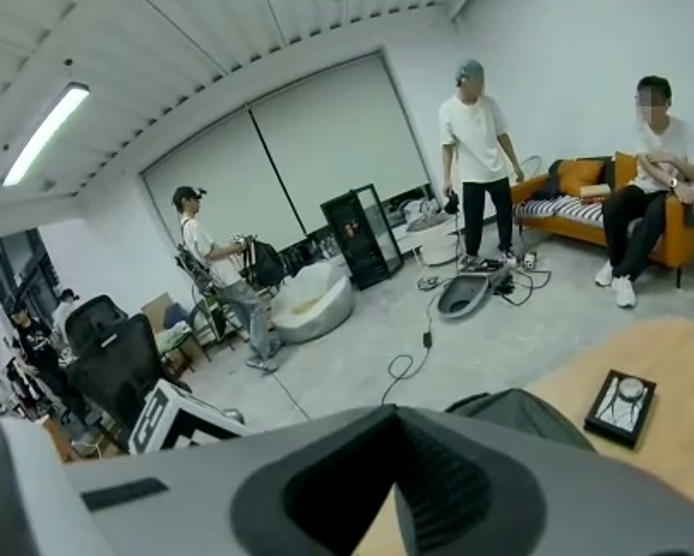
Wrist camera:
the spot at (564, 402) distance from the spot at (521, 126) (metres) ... 2.74
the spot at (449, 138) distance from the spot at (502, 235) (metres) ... 0.84
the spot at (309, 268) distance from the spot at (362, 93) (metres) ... 1.97
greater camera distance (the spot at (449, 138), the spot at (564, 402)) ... spot at (449, 138)
